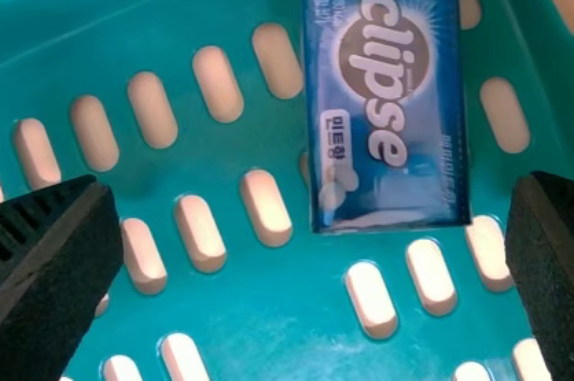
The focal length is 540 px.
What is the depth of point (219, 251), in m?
0.153
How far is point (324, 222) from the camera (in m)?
0.129
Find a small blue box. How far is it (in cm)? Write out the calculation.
Pixel: (382, 63)
Edge pixels: (304, 75), (458, 66)
Span in pixels = sqrt((458 - 304)^2 + (75 - 66)^2) = 154 px
Physical span ≈ 3.8 cm
Depth = focal length * physical span / span in pixels = 540 * 3.8 / 154 = 13.3 cm
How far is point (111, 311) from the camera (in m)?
0.153
